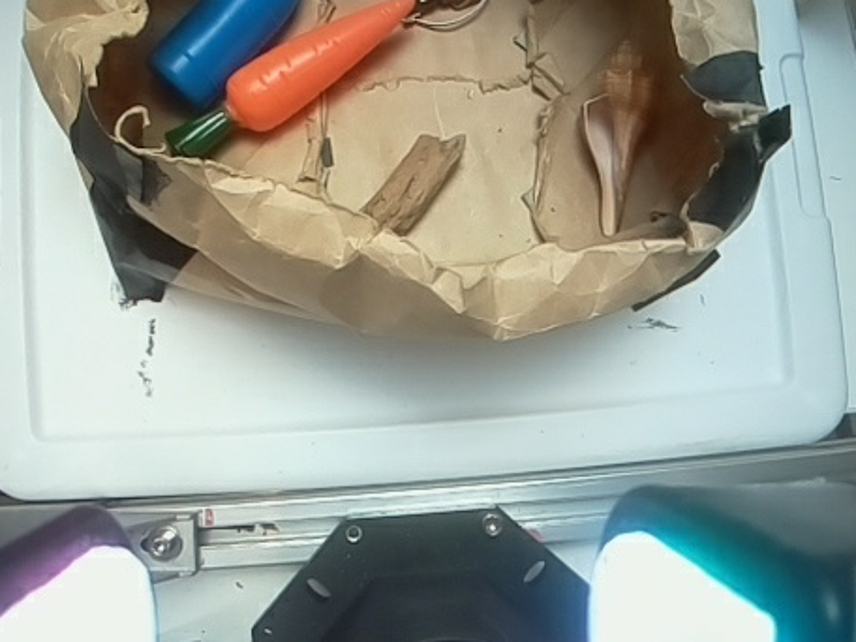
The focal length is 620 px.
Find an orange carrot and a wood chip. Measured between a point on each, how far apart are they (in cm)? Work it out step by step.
Orange carrot: at (321, 61), depth ≈ 27.6 cm
Wood chip: at (413, 179), depth ≈ 29.7 cm
Difference in the image plane ≈ 6.5 cm
Depth difference = 29.7 - 27.6 = 2.1 cm
Distance = sqrt(difference in the image plane^2 + depth difference^2) = sqrt(6.5^2 + 2.1^2) = 6.8 cm
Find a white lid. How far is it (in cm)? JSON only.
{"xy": [398, 400], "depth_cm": 29.6}
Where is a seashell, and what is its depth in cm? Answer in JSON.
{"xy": [616, 139], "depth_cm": 28.5}
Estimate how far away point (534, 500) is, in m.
0.29
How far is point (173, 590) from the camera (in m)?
0.29
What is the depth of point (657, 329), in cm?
29.2
